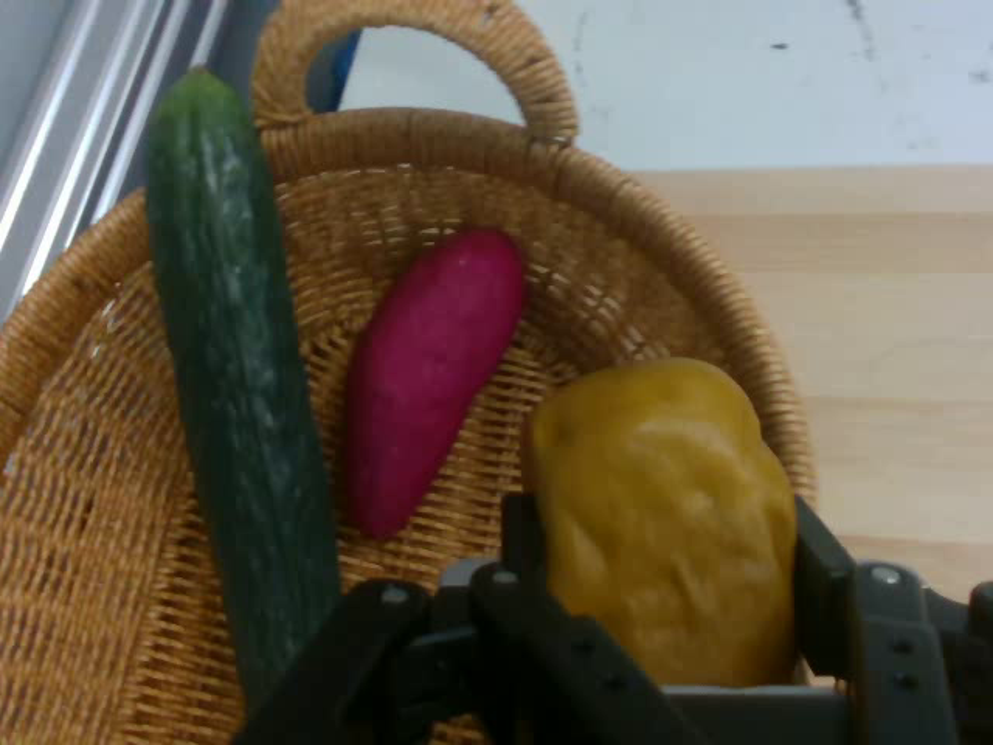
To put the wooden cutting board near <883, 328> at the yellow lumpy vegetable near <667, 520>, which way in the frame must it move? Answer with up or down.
down
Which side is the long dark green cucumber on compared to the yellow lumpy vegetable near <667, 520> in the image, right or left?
left
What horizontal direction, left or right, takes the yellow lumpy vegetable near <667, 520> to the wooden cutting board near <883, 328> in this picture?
right
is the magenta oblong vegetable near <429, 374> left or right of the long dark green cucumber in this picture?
right
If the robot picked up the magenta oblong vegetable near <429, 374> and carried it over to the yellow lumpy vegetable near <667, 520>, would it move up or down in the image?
down
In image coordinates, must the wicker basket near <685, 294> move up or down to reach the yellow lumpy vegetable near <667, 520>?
down
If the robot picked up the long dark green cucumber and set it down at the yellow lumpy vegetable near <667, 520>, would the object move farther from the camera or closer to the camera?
closer
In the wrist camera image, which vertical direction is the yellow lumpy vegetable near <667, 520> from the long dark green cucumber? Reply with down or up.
down
